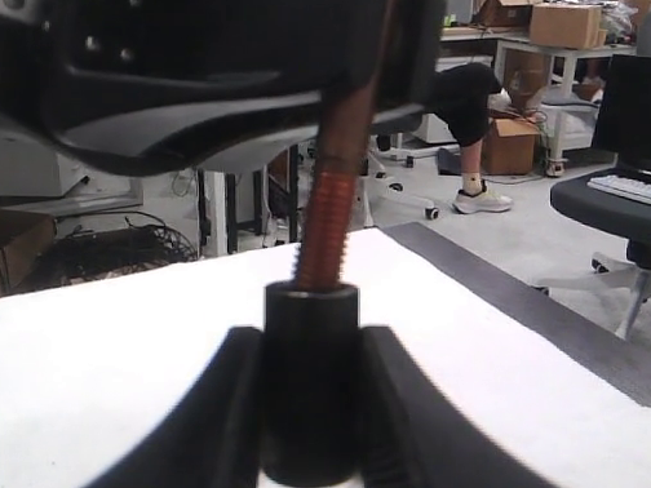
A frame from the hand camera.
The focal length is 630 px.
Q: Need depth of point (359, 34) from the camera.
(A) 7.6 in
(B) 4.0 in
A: (B) 4.0 in
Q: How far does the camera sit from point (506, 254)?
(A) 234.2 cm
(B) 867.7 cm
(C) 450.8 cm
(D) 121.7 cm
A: (A) 234.2 cm
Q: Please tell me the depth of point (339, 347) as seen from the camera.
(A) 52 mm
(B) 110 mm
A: (B) 110 mm
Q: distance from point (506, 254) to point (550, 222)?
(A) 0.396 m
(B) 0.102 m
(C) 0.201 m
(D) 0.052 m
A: (A) 0.396 m
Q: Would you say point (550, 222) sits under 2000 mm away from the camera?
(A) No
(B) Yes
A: (A) No
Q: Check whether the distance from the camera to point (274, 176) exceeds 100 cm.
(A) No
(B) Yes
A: (B) Yes
